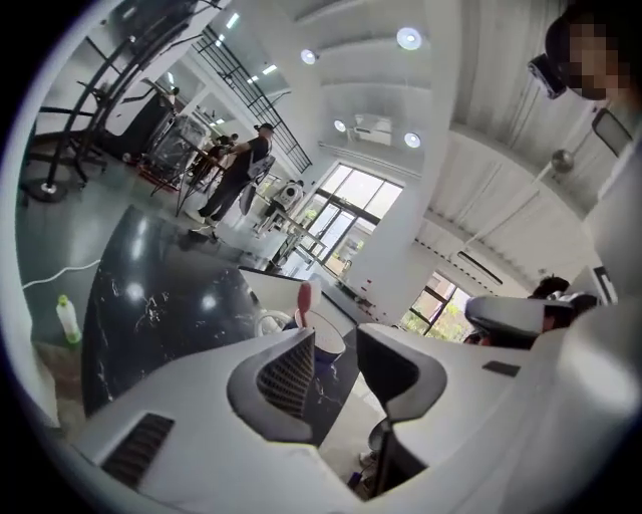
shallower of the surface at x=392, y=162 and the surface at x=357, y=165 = surface at x=392, y=162
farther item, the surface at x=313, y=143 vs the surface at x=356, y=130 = surface at x=313, y=143
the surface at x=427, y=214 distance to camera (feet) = 7.5
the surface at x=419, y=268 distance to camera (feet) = 11.1
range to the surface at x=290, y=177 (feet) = 14.0
